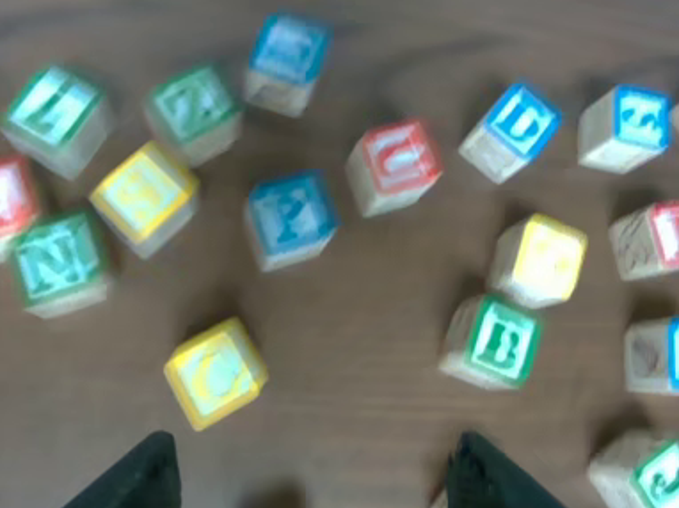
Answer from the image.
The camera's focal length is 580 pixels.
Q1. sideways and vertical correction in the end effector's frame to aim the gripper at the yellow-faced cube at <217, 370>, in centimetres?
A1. Go 3.6 cm left and 6.9 cm down.

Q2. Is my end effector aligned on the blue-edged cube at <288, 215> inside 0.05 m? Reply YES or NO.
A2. YES

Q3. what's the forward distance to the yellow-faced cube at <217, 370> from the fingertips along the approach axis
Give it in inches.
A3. 4.6 in forward.

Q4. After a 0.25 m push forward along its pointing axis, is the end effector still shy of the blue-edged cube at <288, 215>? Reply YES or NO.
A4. NO

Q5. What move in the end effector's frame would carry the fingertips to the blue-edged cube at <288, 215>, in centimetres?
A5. It's 0.9 cm left, 2.0 cm down and 16.3 cm forward in the gripper's frame.

